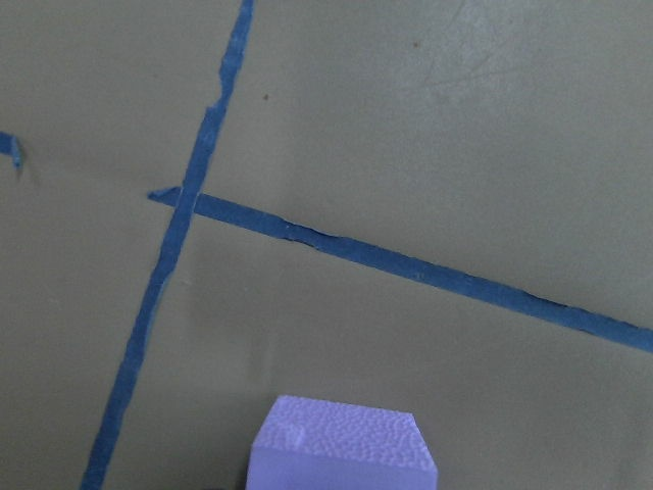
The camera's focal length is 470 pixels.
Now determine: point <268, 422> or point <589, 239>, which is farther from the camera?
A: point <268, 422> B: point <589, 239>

B: point <589, 239>

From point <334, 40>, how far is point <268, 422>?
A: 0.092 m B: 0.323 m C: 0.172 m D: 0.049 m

C: 0.172 m

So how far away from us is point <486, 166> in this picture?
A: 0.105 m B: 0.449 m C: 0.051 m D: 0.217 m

D: 0.217 m

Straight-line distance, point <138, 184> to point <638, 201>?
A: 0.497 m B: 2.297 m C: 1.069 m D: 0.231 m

D: 0.231 m

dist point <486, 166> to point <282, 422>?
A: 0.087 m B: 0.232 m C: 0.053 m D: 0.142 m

D: 0.142 m

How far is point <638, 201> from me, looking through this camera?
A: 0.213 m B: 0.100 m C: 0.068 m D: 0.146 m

A: 0.213 m

